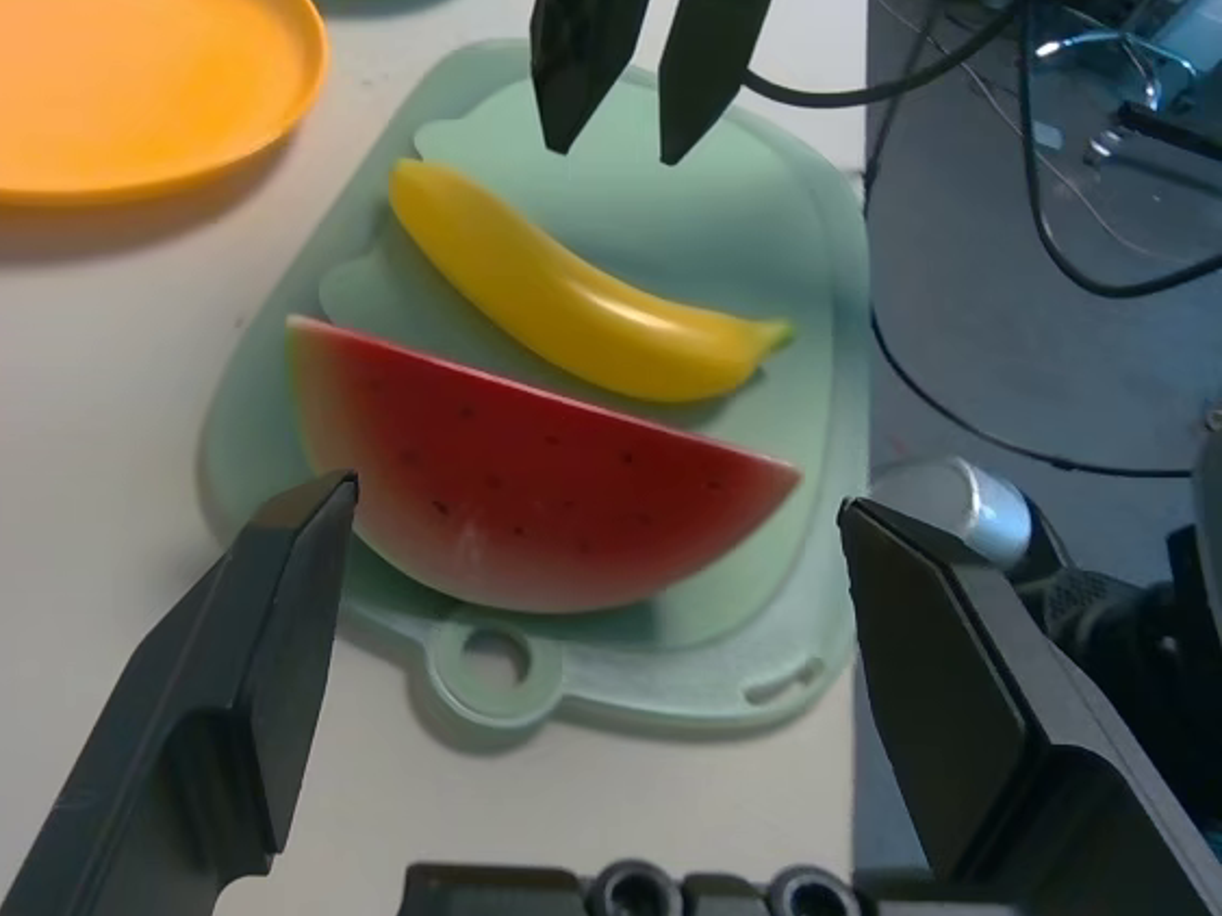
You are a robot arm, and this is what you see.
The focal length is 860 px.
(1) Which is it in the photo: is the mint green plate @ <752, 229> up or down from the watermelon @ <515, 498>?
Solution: up
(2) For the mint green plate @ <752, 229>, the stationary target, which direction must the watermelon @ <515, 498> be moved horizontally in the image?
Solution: right
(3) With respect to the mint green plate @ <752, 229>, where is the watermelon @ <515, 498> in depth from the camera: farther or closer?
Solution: closer
